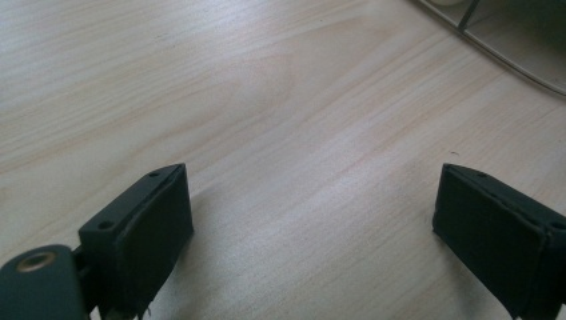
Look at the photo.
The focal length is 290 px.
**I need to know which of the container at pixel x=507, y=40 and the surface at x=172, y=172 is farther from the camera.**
In this photo, of the container at pixel x=507, y=40 and the surface at x=172, y=172, the more distant one is the container at pixel x=507, y=40.

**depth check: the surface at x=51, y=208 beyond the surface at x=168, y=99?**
No

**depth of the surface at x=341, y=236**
In camera coordinates, the surface at x=341, y=236 has a depth of 3.8 in.

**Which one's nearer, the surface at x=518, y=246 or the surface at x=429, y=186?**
Between the surface at x=518, y=246 and the surface at x=429, y=186, the one that comes first in depth is the surface at x=518, y=246.

